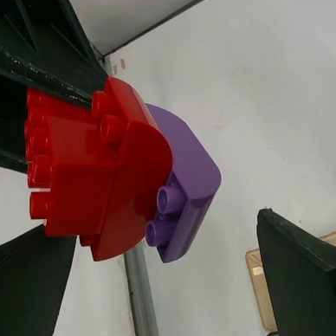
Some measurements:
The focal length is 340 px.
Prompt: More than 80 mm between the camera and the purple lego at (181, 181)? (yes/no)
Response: Yes.

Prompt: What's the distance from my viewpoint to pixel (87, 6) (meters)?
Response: 0.705 m.

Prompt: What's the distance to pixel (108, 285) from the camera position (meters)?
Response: 0.491 m.

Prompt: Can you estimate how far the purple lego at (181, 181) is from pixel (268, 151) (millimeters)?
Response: 375 mm.

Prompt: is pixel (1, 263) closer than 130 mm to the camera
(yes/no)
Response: Yes.

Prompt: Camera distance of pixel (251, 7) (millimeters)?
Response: 582 mm.

